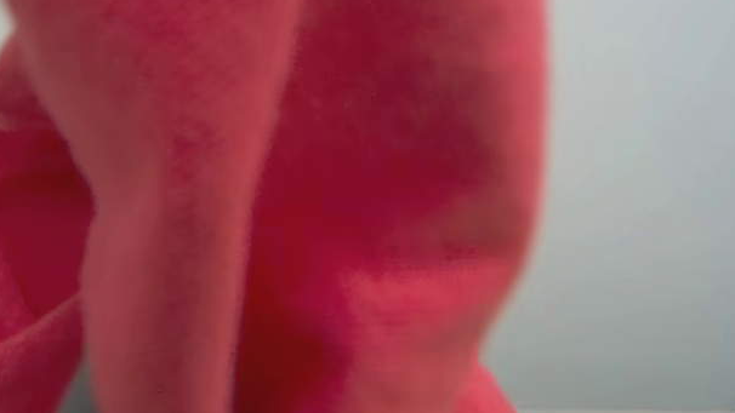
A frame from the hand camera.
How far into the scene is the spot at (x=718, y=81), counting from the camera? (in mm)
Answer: 858 millimeters
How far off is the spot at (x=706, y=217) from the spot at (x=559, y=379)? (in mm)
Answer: 312 millimeters
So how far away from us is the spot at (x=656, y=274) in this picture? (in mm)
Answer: 964 millimeters
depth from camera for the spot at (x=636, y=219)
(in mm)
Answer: 902 millimeters
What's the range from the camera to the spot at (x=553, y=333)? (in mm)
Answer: 932 millimeters
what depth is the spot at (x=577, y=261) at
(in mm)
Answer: 892 millimeters
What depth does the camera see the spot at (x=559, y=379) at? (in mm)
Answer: 977 millimeters
